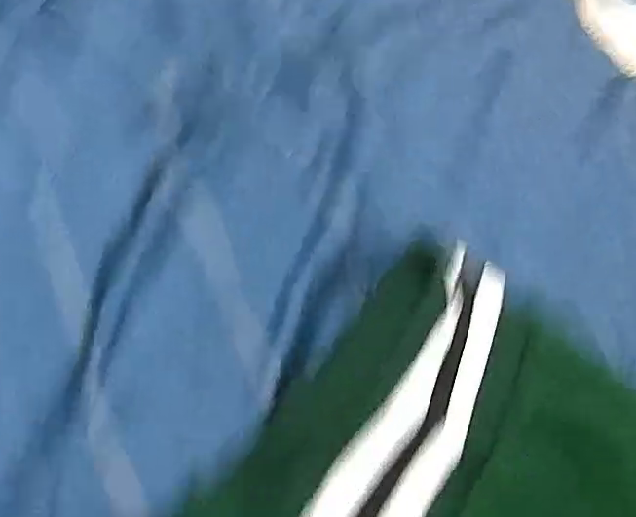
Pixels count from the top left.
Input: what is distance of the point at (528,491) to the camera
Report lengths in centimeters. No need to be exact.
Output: ~21 centimeters
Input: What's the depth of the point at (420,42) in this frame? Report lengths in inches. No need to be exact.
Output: ~13 inches
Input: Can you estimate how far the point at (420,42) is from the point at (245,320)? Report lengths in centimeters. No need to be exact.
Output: ~21 centimeters
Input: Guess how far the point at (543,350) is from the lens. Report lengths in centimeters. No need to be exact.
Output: ~24 centimeters
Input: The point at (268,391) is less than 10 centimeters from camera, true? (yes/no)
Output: no
